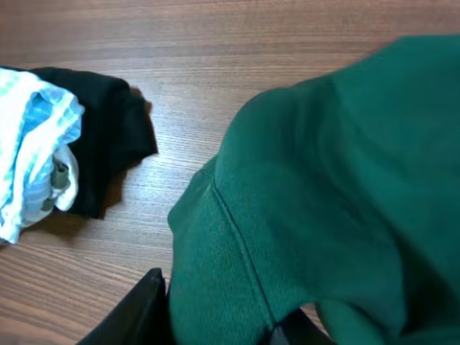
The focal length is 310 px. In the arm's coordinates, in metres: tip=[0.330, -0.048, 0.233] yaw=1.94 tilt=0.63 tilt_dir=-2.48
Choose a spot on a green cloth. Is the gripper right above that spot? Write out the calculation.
Green cloth: at (363, 172)
Where the gripper would land: (254, 238)
Error right in the picture ≈ 0.110 m
Error up in the picture ≈ 0.067 m
Picture right, in the arm's axes = (cos(yaw), sin(yaw)) = (cos(1.94), sin(1.94)) = (-0.361, 0.933)
Picture up, in the arm's axes = (-sin(yaw), cos(yaw)) = (-0.933, -0.361)
Move = error right × picture right + error up × picture up = 0.110 × (-0.361, 0.933) + 0.067 × (-0.933, -0.361) = (-0.102, 0.078) m
Target = tip + move = (0.330, -0.048) + (-0.102, 0.078) = (0.228, 0.030) m
Length of the move = √((-0.102)² + 0.078²) = 0.128 m
Lined up (within 0.02 m)? 0.128 ≥ 0.02, so no
